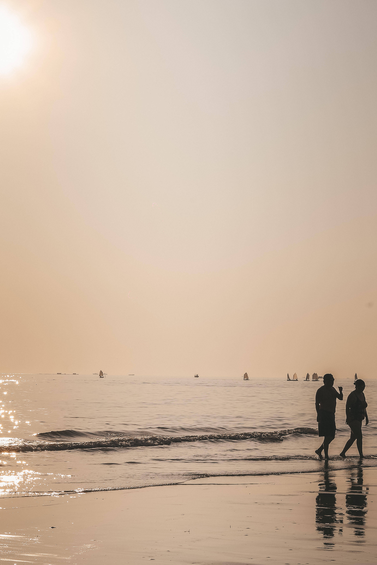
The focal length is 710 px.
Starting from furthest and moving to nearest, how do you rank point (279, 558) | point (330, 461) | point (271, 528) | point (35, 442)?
point (35, 442), point (330, 461), point (271, 528), point (279, 558)

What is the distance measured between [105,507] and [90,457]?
11993mm

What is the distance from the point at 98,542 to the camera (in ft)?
32.7

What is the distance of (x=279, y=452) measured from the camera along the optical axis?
28.5m

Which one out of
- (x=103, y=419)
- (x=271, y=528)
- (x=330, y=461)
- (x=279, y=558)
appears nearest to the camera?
(x=279, y=558)

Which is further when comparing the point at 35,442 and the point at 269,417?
the point at 269,417

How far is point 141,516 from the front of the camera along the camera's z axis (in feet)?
41.3

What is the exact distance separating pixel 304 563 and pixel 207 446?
887 inches

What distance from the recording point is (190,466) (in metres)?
23.0

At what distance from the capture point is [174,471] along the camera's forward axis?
21.5 m

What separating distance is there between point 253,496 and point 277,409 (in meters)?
47.2

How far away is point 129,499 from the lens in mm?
15048

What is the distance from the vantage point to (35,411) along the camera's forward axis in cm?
5959

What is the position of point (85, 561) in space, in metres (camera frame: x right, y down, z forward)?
(-1.28, 3.50, 8.66)

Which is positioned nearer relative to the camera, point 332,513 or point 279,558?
point 279,558

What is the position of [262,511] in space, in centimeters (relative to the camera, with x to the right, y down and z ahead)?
(138, 432, 1319)

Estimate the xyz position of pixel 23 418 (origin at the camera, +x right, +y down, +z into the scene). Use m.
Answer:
(-12.07, 10.10, 51.32)

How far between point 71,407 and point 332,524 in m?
55.8

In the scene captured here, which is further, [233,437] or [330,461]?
[233,437]

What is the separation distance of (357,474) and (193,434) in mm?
17283

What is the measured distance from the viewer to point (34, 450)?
1101 inches

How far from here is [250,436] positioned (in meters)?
35.6

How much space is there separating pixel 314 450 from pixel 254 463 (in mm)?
6958
